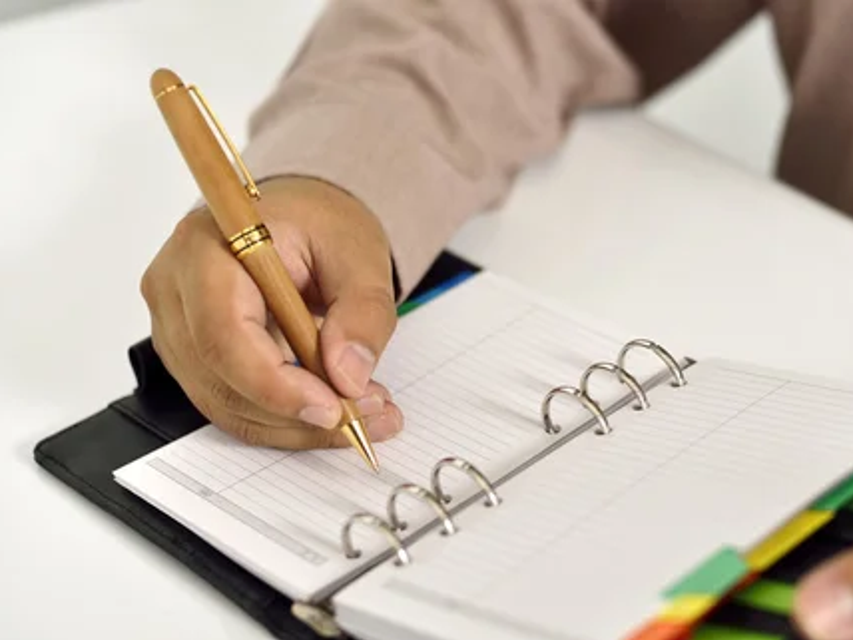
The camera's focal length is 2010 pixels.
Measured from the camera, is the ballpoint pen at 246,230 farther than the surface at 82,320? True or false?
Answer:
false
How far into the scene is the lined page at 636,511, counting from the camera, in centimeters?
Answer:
54.4 centimeters
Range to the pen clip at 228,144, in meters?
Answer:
0.613 meters
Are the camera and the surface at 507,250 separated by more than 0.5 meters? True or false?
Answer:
true
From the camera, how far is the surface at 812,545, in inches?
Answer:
21.6 inches
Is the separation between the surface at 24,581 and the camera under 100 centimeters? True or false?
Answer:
true
